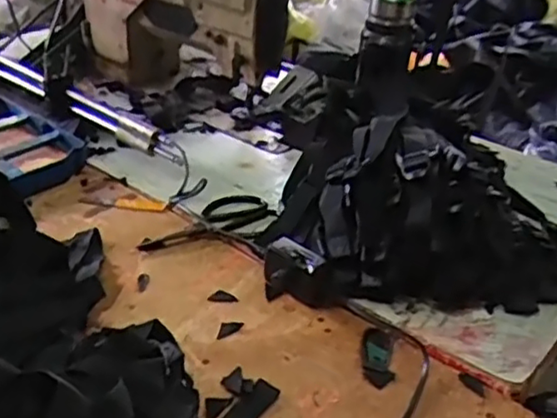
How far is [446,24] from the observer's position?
79.50 inches

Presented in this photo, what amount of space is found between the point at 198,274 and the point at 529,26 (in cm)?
190.7

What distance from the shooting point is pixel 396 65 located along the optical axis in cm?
89.9

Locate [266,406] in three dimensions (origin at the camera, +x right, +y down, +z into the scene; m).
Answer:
(-0.011, 0.177, 0.593)

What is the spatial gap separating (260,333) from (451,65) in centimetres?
144.3

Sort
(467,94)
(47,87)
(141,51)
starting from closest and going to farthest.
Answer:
(47,87), (141,51), (467,94)

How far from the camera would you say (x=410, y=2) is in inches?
34.13

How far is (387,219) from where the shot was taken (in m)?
0.69

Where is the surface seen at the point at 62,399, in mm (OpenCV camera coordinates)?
(-150, 133, 462)

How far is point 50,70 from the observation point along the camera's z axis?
95.5cm

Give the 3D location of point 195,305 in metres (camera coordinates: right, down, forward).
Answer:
(-0.087, 0.100, 0.693)

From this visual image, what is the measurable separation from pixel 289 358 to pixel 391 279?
0.14 metres

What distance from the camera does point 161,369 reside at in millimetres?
544

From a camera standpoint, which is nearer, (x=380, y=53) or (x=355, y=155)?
(x=355, y=155)

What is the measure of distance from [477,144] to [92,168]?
1.785 feet

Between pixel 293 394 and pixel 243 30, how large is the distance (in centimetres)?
53.1

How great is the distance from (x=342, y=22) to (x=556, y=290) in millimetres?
1576

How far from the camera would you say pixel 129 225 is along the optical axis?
794mm

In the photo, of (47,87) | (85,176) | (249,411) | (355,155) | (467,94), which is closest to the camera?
(249,411)

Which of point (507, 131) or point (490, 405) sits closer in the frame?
point (490, 405)

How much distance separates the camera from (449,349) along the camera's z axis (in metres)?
0.65

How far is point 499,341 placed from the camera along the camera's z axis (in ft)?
2.17

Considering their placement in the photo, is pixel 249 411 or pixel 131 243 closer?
pixel 249 411
